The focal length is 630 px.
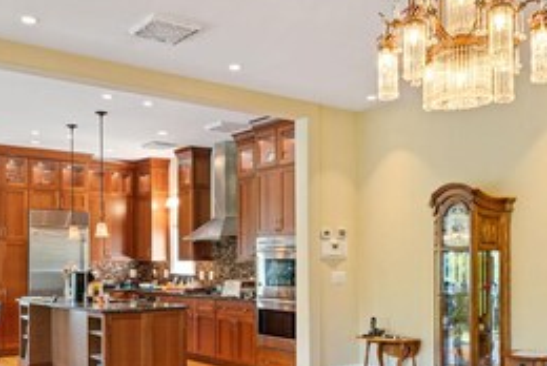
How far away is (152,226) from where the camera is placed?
10.0 metres

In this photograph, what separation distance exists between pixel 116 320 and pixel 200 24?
9.78 feet

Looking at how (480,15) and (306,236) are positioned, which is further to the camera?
(306,236)

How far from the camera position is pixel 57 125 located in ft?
25.9

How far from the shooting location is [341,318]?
22.2 ft

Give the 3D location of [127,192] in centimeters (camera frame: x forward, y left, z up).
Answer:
(1031, 244, -19)

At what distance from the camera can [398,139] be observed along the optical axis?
675 cm

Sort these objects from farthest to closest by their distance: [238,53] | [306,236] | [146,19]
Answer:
[306,236], [238,53], [146,19]

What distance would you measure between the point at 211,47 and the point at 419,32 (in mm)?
2419

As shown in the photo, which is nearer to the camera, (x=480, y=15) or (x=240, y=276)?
(x=480, y=15)

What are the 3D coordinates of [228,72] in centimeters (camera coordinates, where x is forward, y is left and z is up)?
(563, 41, 94)

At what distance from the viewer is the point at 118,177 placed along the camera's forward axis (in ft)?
33.7

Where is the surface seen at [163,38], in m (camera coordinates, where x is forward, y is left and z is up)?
(4.68, 0.81, 1.03)

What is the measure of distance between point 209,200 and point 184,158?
0.76m

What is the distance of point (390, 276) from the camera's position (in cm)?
666

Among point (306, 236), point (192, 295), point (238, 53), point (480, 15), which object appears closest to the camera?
point (480, 15)

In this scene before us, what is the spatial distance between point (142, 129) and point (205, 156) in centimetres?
160

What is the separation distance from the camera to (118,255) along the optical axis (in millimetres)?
10042

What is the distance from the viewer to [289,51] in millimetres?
5085

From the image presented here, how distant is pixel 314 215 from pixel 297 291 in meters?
0.83

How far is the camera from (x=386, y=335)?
20.8ft

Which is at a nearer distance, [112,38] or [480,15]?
[480,15]

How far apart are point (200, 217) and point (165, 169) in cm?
120
